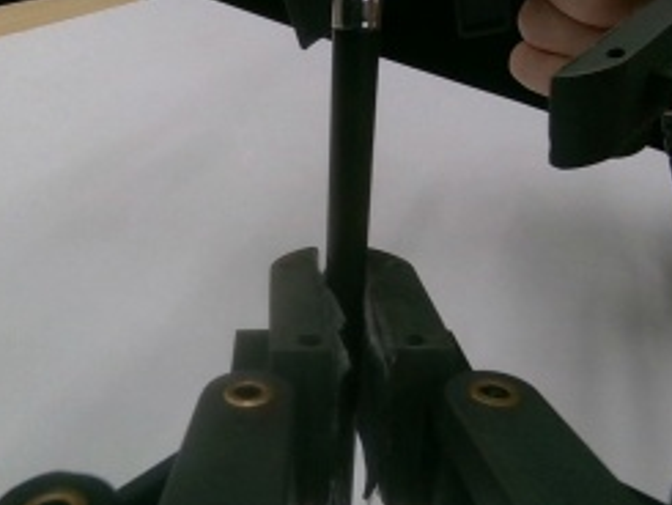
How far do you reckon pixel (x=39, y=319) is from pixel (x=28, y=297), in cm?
1.4
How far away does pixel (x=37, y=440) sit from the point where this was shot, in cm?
18.4
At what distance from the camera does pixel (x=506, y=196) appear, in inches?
15.2
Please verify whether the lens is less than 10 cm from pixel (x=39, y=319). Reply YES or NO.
NO
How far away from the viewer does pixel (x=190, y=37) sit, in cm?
49.3
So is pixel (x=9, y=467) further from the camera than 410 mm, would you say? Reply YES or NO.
NO
